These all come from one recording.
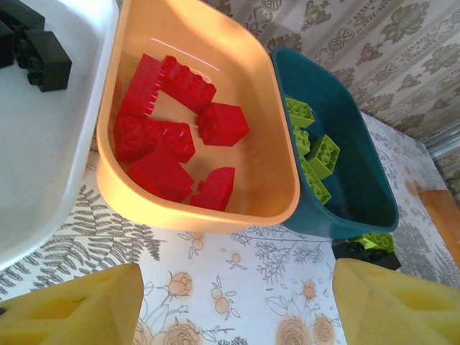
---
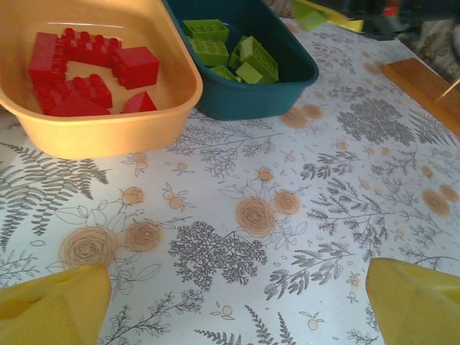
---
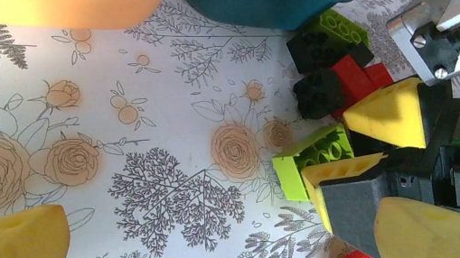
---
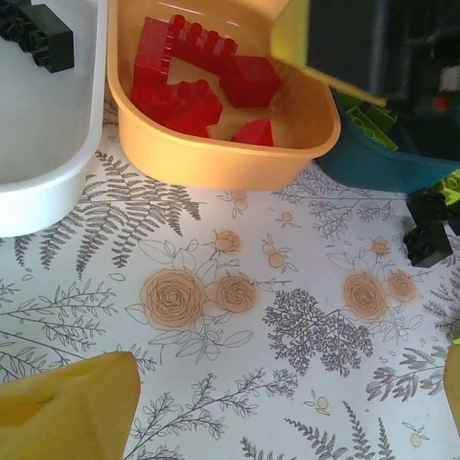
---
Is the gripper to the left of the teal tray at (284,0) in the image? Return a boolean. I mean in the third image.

True

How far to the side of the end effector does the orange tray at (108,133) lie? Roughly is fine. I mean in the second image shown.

102 mm left

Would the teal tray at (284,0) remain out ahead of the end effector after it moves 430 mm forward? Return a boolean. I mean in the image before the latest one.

False

